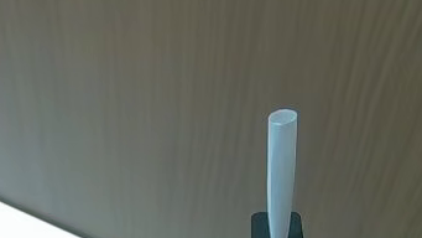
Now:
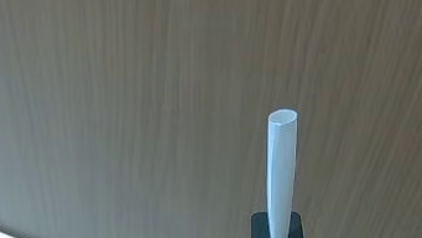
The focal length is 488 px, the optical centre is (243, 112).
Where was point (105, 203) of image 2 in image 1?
[180, 214]
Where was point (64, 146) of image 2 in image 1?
[148, 163]
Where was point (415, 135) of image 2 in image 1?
out of view
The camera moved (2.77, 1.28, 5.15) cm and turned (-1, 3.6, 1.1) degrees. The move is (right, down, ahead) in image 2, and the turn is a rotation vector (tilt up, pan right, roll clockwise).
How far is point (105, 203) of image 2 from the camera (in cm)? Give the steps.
In image 1: (180, 214)
Lens distortion: small
With the camera's turn undone = (180, 214) rotated by (1, -3.6, -1.1) degrees = (151, 208)
Parallax in x = 151 − 105 = 46 px
Pixels from centre = 151 − 243 = -92 px
Depth = (focal length × move right − pixels from centre × move ahead) / parallax = (488 × 2.77 − (-92) × 5.15) / 46 = (1351.76 − (-473.8)) / 46 = 1825.56 / 46 = 39.7 cm
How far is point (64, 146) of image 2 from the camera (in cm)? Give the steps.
In image 1: (148, 163)
Lens distortion: small
With the camera's turn undone = (148, 163) rotated by (1, -3.6, -1.1) degrees = (117, 157)
Parallax in x = 117 − 64 = 53 px
Pixels from centre = 117 − 243 = -126 px
Depth = (focal length × move right − pixels from centre × move ahead) / parallax = (488 × 2.77 − (-126) × 5.15) / 53 = (1351.76 − (-648.9)) / 53 = 2000.66 / 53 = 37.7 cm
